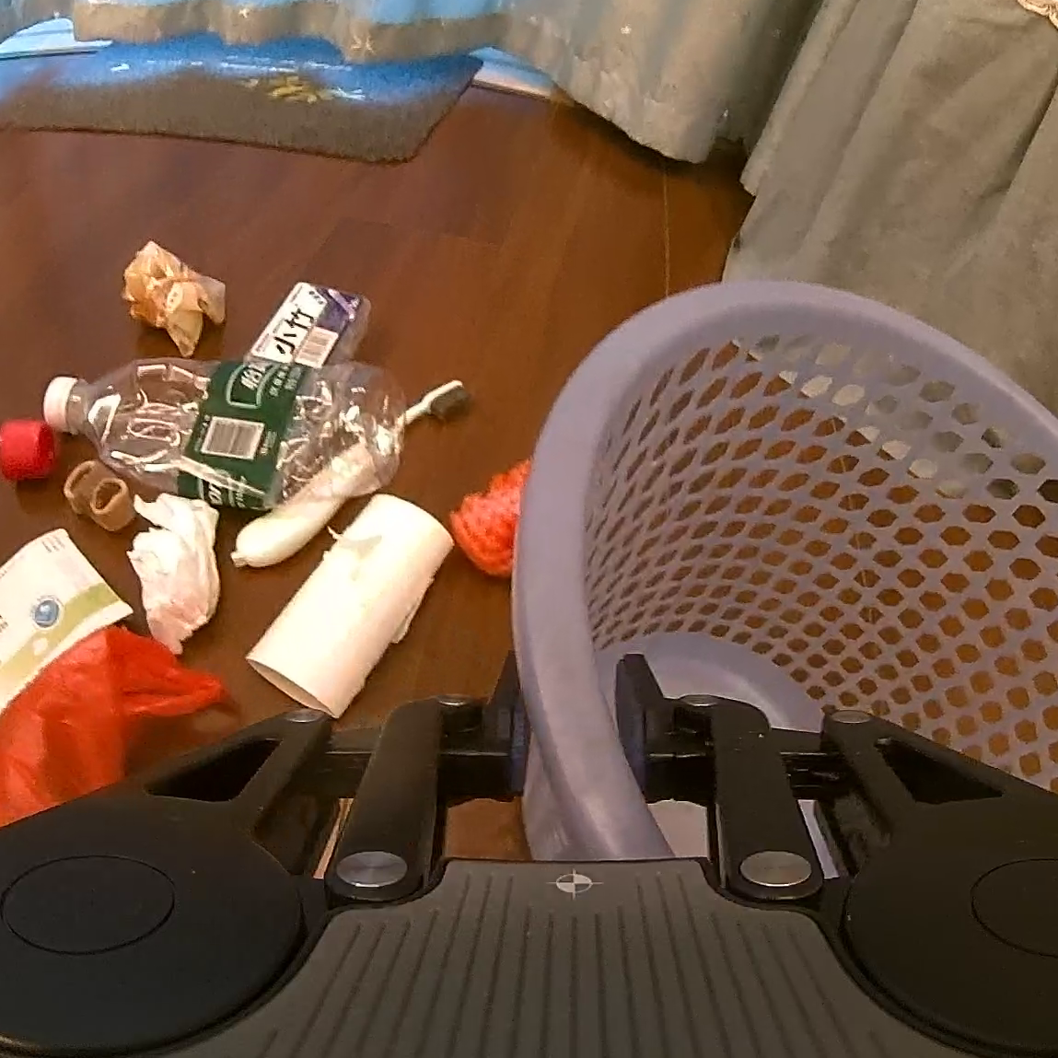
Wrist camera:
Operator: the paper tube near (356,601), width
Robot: Around 48 mm across.
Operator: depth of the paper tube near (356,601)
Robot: I'd say 279 mm.
